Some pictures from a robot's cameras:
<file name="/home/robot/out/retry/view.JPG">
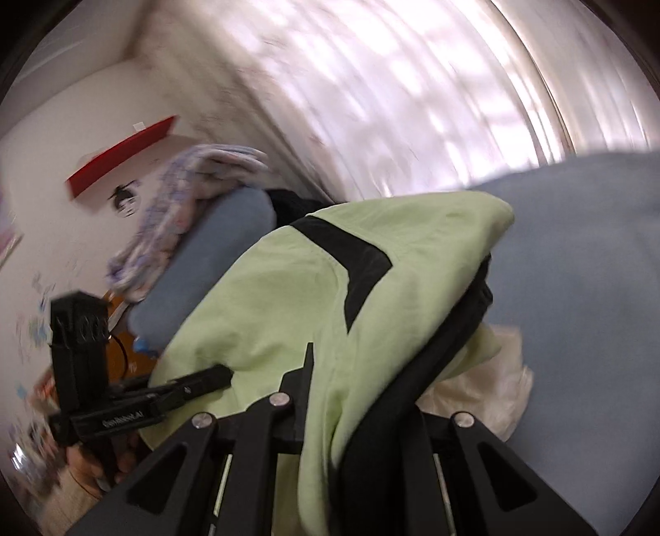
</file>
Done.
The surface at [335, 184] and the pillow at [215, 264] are 673 mm apart.
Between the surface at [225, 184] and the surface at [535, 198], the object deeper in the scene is the surface at [225, 184].
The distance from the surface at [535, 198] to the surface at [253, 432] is 747 mm.
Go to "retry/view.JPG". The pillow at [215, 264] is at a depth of 622 mm.
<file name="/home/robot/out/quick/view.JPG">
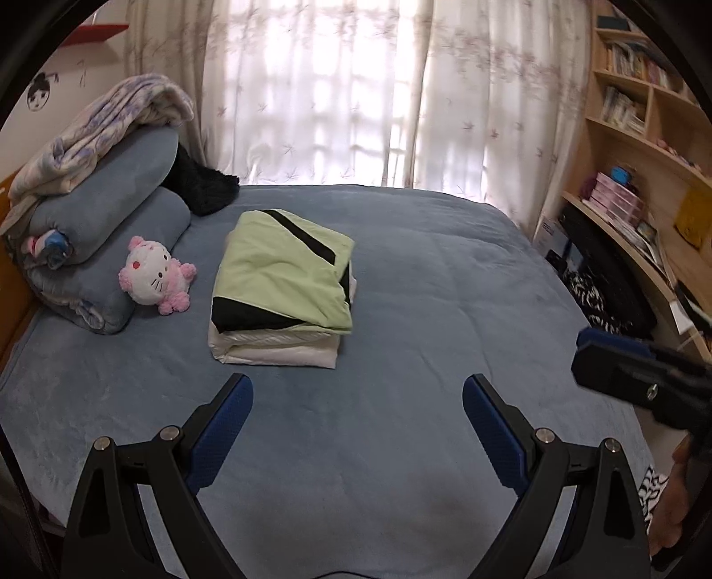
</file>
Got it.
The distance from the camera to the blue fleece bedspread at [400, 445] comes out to 438 mm.
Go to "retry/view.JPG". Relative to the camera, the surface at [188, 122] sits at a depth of 1060 mm.
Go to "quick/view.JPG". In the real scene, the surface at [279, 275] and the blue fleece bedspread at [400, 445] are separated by 391 mm, point to point.
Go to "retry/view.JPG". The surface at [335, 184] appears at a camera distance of 1063 mm.
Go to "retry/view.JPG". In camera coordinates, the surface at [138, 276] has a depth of 514 mm.
